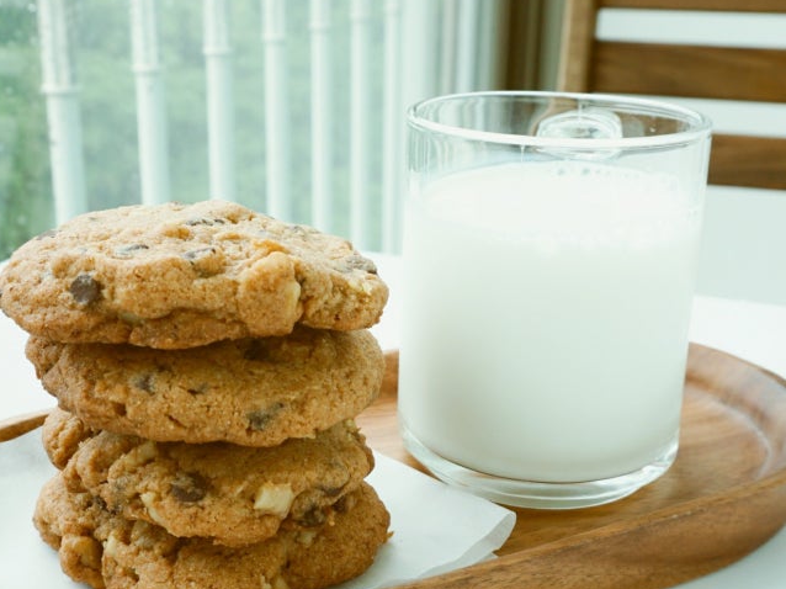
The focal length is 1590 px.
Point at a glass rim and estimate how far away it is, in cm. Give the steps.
Pixel: (562, 142)
Endpoints: (407, 115), (710, 125)
Span in pixels = √((710 - 407)² + (125 - 115)²) = 303 px
Actual span ≈ 7.6 cm
Distance = focal length × actual span / span in pixels = 1590 × 7.6 / 303 = 39.9 cm
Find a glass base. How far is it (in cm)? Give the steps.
Pixel: (540, 489)
Endpoints: (407, 450), (658, 477)
Span in pixels = √((658 - 407)² + (477 - 450)²) = 252 px
Actual span ≈ 6.4 cm
Distance = focal length × actual span / span in pixels = 1590 × 6.4 / 252 = 40.4 cm
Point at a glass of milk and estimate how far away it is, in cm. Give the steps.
Pixel: (550, 292)
Endpoints: (531, 507), (564, 96)
Span in pixels = √((564 - 531)² + (507 - 96)²) = 412 px
Actual span ≈ 10.2 cm
Distance = focal length × actual span / span in pixels = 1590 × 10.2 / 412 = 39.4 cm
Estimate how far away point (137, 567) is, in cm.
34.9
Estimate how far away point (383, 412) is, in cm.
46.2
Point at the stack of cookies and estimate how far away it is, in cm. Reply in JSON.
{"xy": [202, 404], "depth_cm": 33.4}
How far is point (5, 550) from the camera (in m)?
0.374
